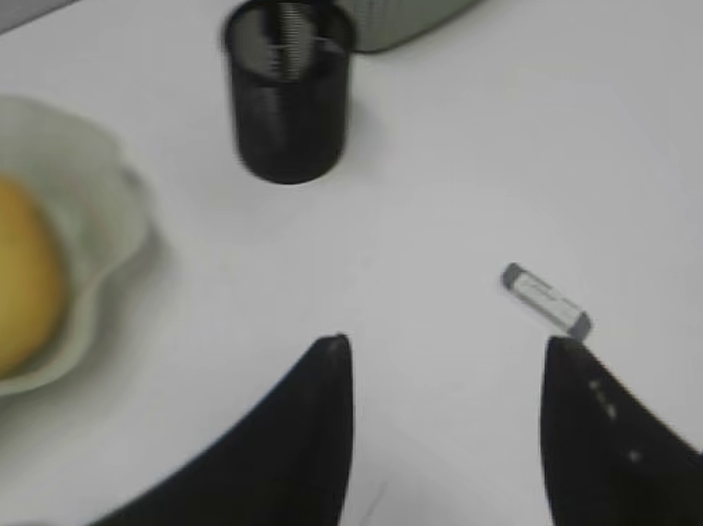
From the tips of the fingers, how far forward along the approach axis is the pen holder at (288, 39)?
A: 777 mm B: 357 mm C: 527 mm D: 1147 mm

B: 357 mm

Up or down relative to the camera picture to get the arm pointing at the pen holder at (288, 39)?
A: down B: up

B: up

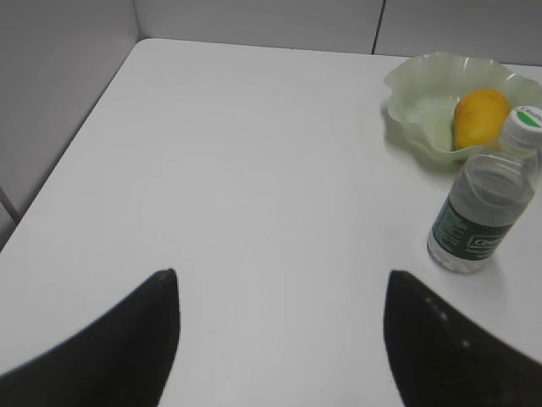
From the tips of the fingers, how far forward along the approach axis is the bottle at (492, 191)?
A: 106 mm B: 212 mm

B: 212 mm

